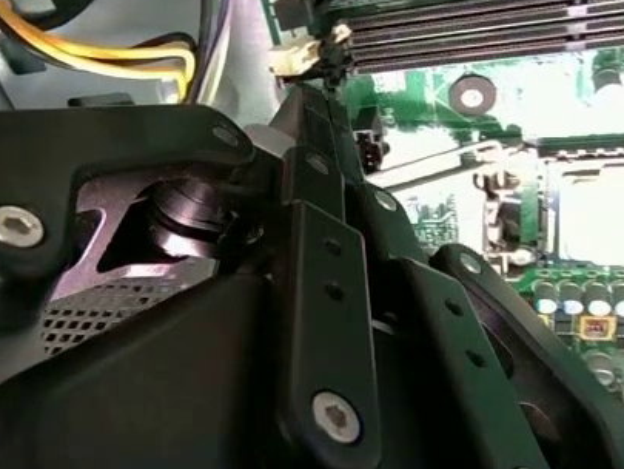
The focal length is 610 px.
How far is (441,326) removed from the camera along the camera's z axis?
0.318 ft

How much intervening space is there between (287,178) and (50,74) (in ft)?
0.396

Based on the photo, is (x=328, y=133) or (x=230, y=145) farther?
(x=328, y=133)

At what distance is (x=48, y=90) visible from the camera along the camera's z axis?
0.667 ft

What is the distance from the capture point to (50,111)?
0.308 ft

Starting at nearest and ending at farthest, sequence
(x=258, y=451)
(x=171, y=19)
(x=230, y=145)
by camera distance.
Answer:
(x=258, y=451)
(x=230, y=145)
(x=171, y=19)

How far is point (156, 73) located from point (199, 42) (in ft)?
0.095

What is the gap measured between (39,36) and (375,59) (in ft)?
0.262

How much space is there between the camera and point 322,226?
0.341 feet

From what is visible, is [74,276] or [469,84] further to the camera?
[469,84]

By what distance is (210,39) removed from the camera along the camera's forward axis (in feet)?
0.512

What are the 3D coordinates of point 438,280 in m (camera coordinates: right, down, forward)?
(0.022, 0.008, 0.111)

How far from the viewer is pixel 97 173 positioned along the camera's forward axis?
3.56 inches

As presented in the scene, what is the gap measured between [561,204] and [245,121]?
9.7 cm

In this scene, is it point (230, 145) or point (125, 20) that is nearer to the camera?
point (230, 145)

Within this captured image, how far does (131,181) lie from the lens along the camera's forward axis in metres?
0.099

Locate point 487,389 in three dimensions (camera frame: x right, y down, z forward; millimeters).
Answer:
(25, 22, 89)

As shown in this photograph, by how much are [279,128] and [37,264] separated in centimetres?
9.4

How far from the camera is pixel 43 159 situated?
0.085 m

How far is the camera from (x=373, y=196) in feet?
0.461

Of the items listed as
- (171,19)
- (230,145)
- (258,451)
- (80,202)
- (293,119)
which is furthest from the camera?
(171,19)

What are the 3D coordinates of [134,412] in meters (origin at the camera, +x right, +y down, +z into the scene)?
(-0.019, 0.019, 0.063)
